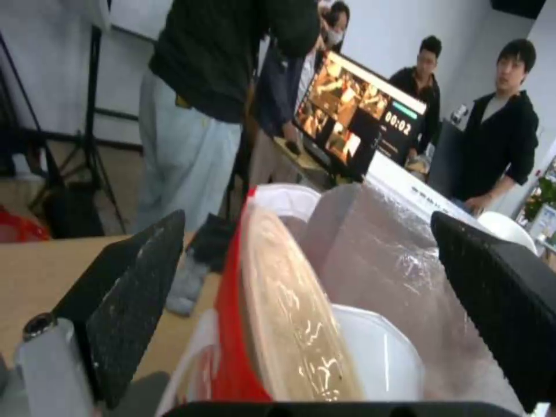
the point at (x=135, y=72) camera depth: 2.2 m
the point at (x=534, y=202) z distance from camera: 3.6 m
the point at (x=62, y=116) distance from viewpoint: 2.1 m
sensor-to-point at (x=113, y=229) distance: 1.6 m
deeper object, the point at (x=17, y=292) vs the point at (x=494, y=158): the point at (x=494, y=158)
